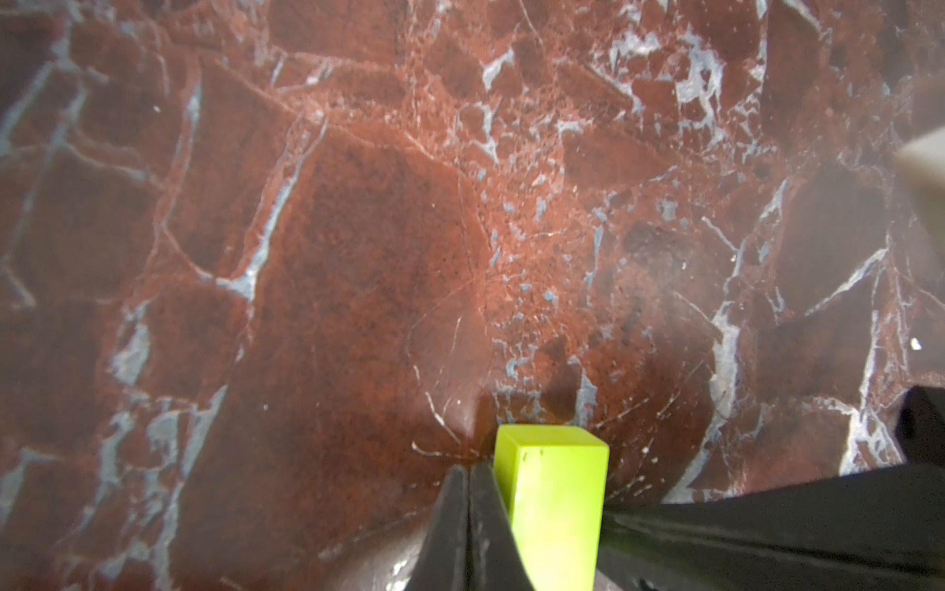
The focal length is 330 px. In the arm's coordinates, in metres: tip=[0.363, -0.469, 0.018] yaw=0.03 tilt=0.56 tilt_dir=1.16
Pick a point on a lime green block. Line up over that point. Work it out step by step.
Lime green block: at (549, 466)
Spot straight below the gripper: (465, 473)
Gap right in the picture ≈ 0.019 m
Gap up in the picture ≈ 0.006 m
Picture right, in the arm's axes = (cos(yaw), sin(yaw)) = (cos(0.03), sin(0.03)) = (1.000, 0.030)
Picture up, in the arm's axes = (-sin(yaw), cos(yaw)) = (-0.030, 1.000)
Move = gap right * picture right + gap up * picture up = 0.019 * (1.000, 0.030) + 0.006 * (-0.030, 1.000) = (0.019, 0.007) m
Target = tip + move = (0.363, -0.469) + (0.019, 0.007) = (0.382, -0.462) m
Length of the move = sqrt(0.019^2 + 0.007^2) = 0.02025 m
Lined up before moving (within 0.02 m)? 0.02025 >= 0.02, so no
